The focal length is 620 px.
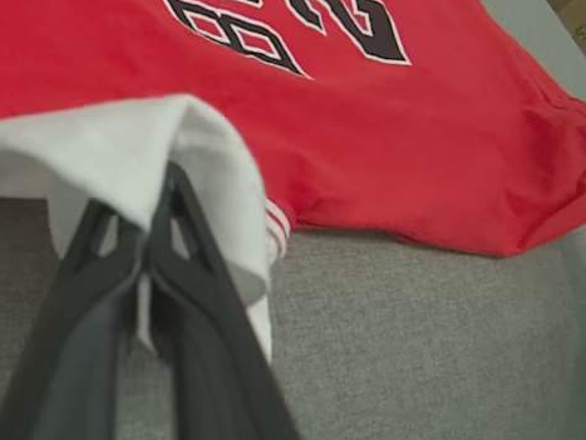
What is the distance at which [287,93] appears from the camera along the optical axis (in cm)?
23.5

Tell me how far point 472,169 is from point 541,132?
7.3 centimetres

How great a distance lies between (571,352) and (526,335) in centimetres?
4.2

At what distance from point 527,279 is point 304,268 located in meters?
0.15

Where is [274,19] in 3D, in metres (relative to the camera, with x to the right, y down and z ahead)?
(-0.007, -0.082, 0.254)

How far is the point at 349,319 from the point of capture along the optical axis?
233mm

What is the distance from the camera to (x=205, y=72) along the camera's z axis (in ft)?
0.68

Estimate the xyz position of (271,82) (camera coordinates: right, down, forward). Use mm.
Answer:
(-7, -51, 230)

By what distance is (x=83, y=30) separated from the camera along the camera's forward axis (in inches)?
6.97

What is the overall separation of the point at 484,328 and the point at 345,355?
9.1 cm

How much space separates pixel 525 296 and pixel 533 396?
0.147 ft

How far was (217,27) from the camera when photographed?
22.7 centimetres

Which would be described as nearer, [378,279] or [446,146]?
[378,279]

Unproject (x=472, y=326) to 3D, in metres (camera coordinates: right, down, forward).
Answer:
(0.071, 0.043, 0.288)

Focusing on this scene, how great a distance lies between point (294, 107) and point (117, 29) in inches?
3.00

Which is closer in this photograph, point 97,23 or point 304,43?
point 97,23

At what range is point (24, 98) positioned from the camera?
15.4cm

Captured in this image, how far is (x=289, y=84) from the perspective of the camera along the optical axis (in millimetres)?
237

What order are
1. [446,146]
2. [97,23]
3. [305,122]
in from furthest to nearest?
[446,146]
[305,122]
[97,23]

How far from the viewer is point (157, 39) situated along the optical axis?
0.20 meters

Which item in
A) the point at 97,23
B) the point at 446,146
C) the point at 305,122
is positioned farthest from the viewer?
the point at 446,146

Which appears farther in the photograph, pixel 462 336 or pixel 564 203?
pixel 564 203

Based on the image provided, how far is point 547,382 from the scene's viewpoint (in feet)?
1.06
